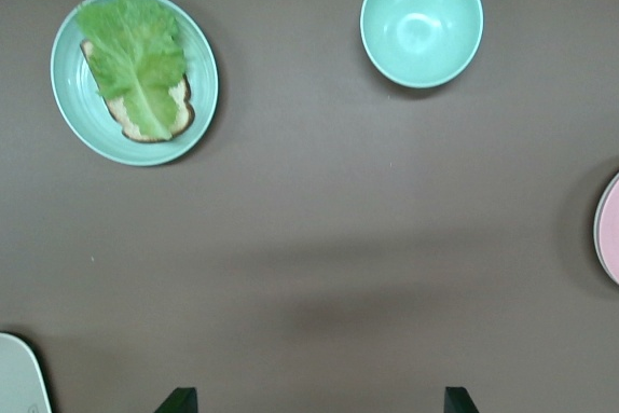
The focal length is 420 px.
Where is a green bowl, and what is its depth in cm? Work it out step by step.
Pixel: (421, 21)
Opposite edges: (361, 31), (481, 31)
Span in the image = 481 - 361 = 120 px
Physical span ~ 13.3 cm
Distance from the camera = focal length * physical span / span in the image = 420 * 13.3 / 120 = 46.5 cm
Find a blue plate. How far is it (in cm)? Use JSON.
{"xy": [87, 115], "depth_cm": 51.4}
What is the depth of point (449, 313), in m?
0.569
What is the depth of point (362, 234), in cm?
55.0
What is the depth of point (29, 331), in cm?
57.8
